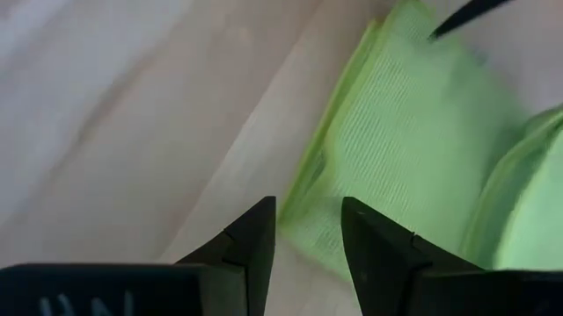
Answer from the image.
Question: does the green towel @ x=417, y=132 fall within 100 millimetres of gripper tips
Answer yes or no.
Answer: yes

